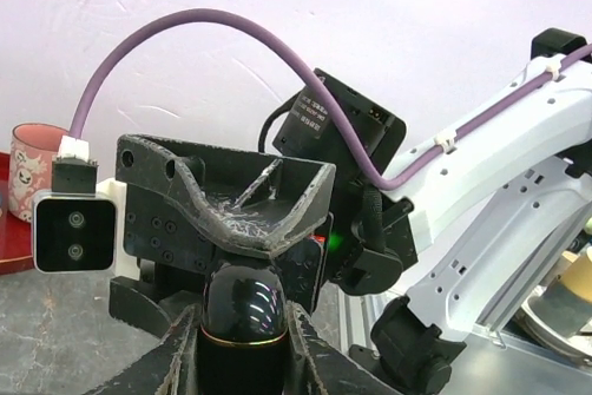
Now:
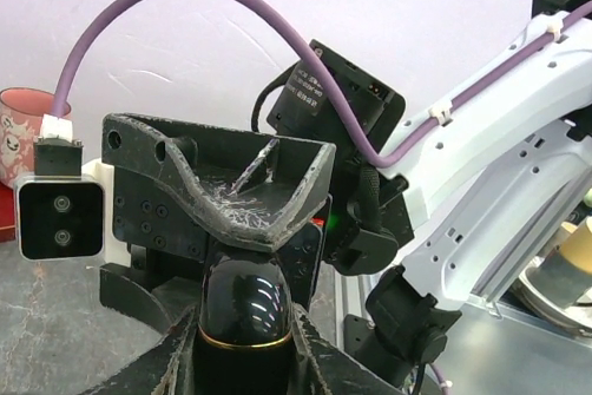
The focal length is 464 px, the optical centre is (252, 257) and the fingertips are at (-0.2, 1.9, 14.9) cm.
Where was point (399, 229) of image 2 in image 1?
[403, 251]
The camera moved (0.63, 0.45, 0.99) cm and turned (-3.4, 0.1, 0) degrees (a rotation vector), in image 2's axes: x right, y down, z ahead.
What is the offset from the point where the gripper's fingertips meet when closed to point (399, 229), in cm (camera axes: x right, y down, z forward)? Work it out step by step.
In image 1: (403, 251)
Lens distortion: small
Corrected for the turn = (403, 251) rotated by (3.4, -0.1, 0) degrees = (402, 223)
Parallax in y = 223 − 229 = -6 px, too small to triangulate
Estimated depth ≈ 32.5 cm
Right of the camera = (x − centre x) × depth / focal length = (399 − 252) × 32.5 / 464 = 10.3 cm
Down from the camera = (y − centre y) × depth / focal length = (229 − 257) × 32.5 / 464 = -2.0 cm
Offset = (right, down, depth) − fingertips = (10.3, -2.0, 32.5) − (-0.2, 1.9, 14.9) = (10.5, -3.9, 17.6) cm
Between the fingers? no
